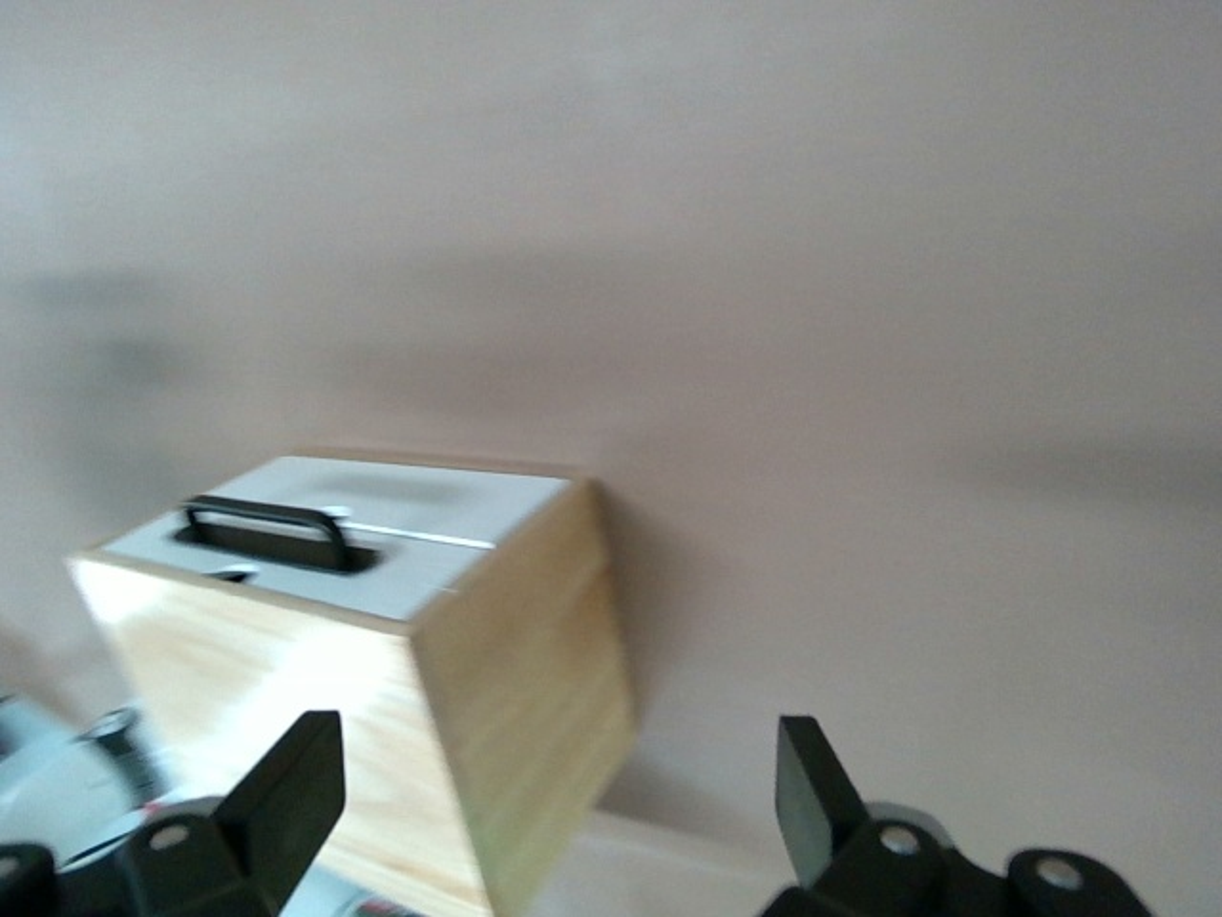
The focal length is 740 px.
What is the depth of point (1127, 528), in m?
0.39
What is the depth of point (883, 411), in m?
0.43
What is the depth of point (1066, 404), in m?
0.38
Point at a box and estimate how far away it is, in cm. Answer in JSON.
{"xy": [480, 726], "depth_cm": 45.5}
